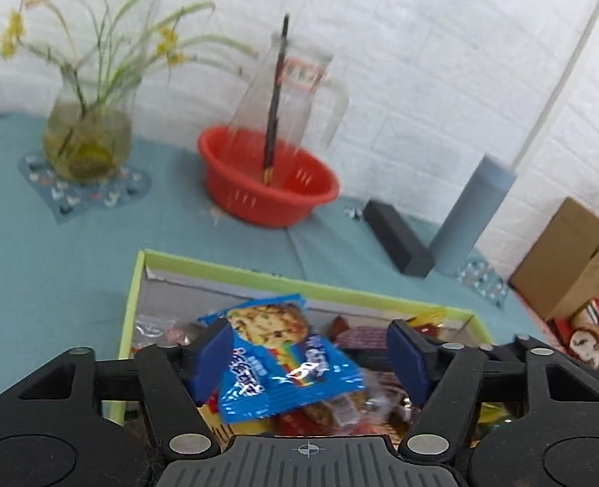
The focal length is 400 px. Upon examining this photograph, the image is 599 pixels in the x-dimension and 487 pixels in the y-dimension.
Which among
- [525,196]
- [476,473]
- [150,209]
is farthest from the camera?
[525,196]

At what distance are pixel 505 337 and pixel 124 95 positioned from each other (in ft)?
1.875

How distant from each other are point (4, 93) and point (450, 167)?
0.743 m

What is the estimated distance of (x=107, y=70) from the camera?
371 mm

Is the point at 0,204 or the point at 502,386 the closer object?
the point at 502,386

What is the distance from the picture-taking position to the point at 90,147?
15.28 inches

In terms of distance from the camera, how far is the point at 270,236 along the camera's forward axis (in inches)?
18.84

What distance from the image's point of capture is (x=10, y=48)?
313 millimetres

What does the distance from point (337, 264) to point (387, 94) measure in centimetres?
27.9

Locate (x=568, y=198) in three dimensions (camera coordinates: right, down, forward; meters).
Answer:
(0.612, -0.100, 0.769)

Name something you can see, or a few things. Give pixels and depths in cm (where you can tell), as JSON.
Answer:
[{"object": "blue cookie packet", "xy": [278, 359], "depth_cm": 19.9}, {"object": "red basket", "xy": [273, 192], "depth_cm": 43.0}, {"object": "plant vase", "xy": [86, 139], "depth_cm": 38.5}, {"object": "glass pitcher", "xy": [292, 99]}, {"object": "grey cylinder", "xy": [473, 212], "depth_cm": 53.8}, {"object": "green box", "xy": [131, 304], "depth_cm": 19.8}]

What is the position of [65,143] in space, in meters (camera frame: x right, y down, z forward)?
(-0.257, -0.107, 0.378)

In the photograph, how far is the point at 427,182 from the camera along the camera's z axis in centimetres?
68.2

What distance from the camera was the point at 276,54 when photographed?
432mm

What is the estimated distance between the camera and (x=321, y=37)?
503 millimetres

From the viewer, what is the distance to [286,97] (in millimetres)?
467

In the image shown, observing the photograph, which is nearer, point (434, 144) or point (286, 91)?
point (286, 91)

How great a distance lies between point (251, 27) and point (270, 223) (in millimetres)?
264
